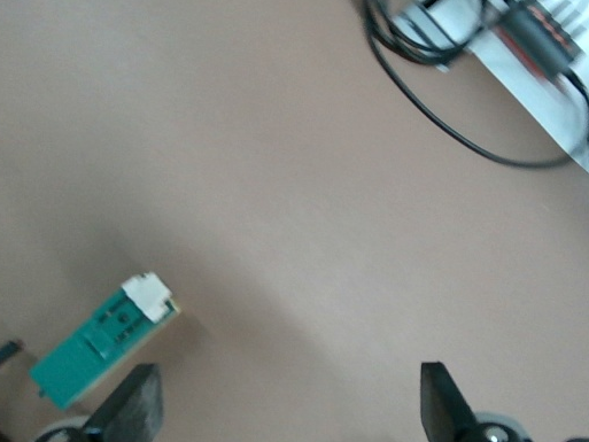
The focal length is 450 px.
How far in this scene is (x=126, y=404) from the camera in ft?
0.422

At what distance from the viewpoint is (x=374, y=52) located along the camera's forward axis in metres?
0.458

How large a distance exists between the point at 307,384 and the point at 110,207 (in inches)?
9.80

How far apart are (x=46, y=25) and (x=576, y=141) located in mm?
560

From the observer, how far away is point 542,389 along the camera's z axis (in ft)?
1.396

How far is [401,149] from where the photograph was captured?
449mm

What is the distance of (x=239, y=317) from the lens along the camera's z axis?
422 millimetres

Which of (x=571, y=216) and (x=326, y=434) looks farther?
(x=571, y=216)

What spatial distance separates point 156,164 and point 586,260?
447 mm

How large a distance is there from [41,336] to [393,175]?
362mm

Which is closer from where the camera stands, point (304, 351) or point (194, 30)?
point (304, 351)

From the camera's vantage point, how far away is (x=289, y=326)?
0.423 m

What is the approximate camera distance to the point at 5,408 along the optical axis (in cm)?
40.1

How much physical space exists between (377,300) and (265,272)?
11.1cm

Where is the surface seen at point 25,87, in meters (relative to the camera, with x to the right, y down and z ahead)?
(-0.260, -0.129, 0.440)

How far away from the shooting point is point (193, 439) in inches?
15.99

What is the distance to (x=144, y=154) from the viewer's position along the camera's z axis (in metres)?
0.436

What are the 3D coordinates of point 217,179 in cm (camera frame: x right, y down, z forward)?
(-7.4, -4.0, 43.7)

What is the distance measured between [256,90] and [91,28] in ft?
0.578

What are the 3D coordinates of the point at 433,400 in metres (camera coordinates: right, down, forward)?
(0.041, 0.053, 0.129)

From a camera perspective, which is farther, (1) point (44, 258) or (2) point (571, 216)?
(2) point (571, 216)
